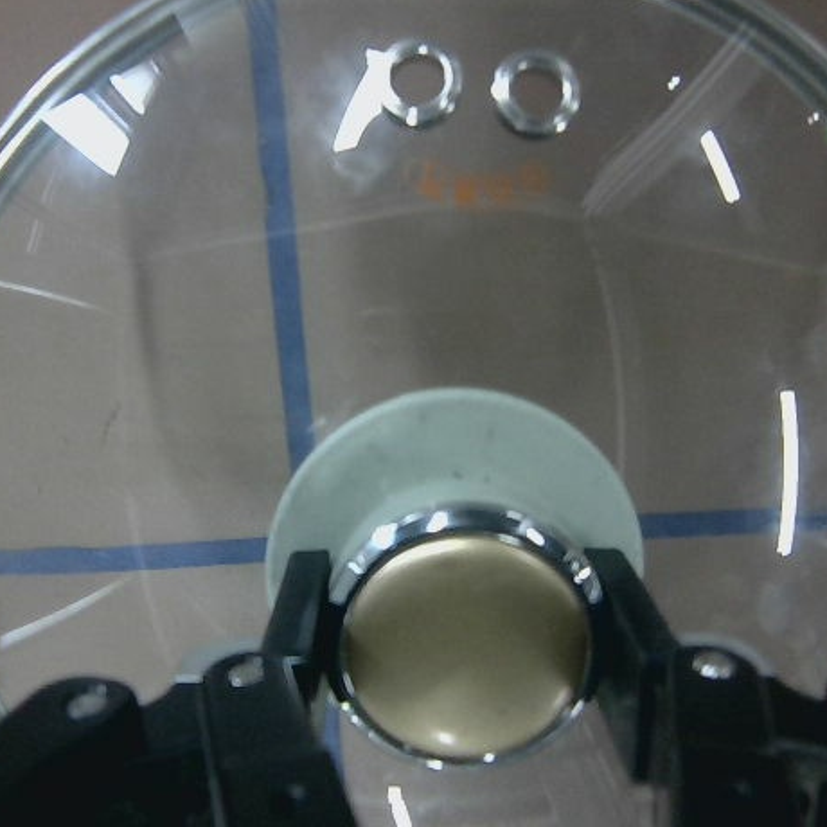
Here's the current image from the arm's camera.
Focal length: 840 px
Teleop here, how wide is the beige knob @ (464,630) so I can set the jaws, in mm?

37

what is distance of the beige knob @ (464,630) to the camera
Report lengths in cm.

12.5

